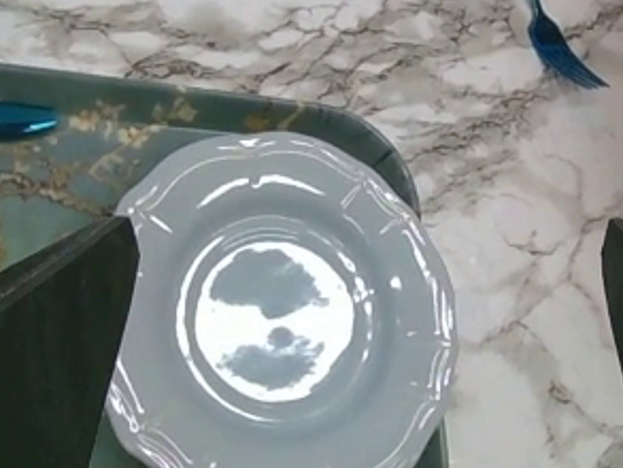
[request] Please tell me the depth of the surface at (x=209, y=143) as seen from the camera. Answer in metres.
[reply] ~0.333 metres.
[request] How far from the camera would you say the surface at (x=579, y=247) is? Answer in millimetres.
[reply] ~422 millimetres.
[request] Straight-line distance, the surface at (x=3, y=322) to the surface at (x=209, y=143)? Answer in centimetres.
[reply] ~22.8 centimetres.
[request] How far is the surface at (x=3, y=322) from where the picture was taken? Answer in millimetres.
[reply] ~110 millimetres.
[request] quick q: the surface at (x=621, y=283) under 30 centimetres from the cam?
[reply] Yes.
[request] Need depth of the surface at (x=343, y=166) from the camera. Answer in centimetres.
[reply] ~35.3 centimetres.
